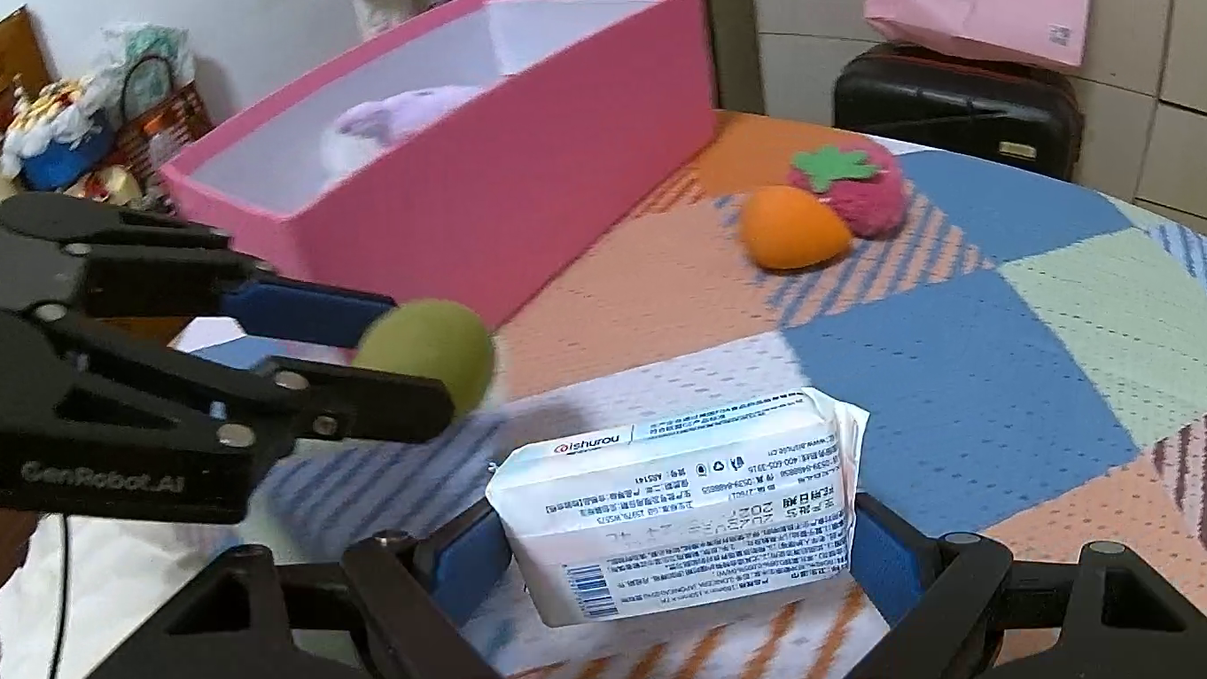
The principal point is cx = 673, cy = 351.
Along the camera axes (x right, y up, z backward), how far is the green sponge from the camera in each direction? Give signed values in inches. Answer: (-2.8, 0.2, -7.1)
Determine the vector, in inches, from the camera's origin to the white tissue pack, with components along x right, y up, z backward. Answer: (0.5, -1.1, -5.2)
